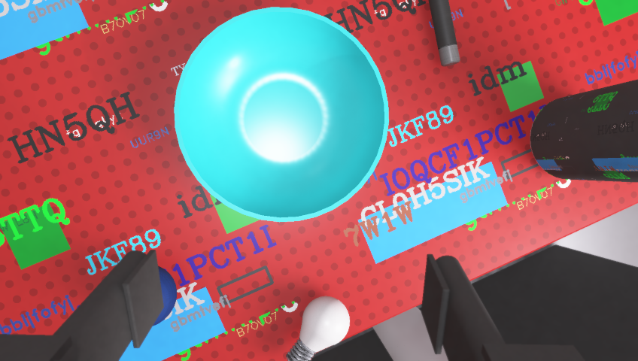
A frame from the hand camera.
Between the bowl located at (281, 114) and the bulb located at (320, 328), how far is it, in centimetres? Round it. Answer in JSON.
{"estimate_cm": 15}

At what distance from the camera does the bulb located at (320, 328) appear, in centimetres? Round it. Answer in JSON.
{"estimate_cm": 28}

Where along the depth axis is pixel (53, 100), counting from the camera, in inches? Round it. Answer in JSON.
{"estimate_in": 11}

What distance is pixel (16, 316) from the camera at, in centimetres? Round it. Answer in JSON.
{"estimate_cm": 29}

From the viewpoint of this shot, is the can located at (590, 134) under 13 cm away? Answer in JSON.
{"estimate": false}

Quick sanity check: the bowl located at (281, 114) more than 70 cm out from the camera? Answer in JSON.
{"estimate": false}

